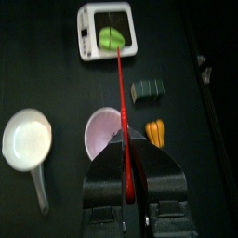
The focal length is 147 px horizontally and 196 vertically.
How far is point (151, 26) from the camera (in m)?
0.486
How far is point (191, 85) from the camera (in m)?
0.479
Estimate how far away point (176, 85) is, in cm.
47.0
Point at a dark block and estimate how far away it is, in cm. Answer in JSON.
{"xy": [149, 90], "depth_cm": 41.8}
